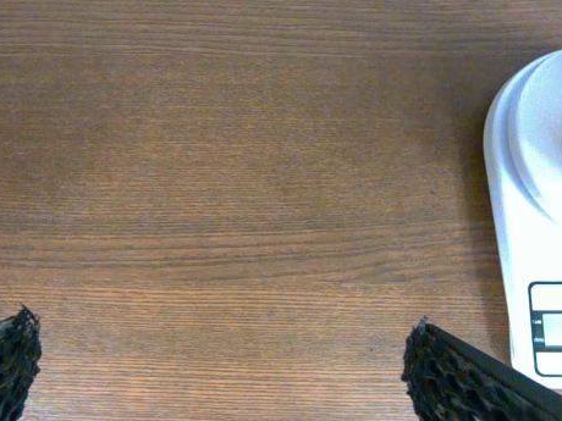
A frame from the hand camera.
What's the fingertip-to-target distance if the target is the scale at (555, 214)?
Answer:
250 millimeters
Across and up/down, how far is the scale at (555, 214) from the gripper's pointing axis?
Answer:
right 200 millimeters; down 40 millimeters
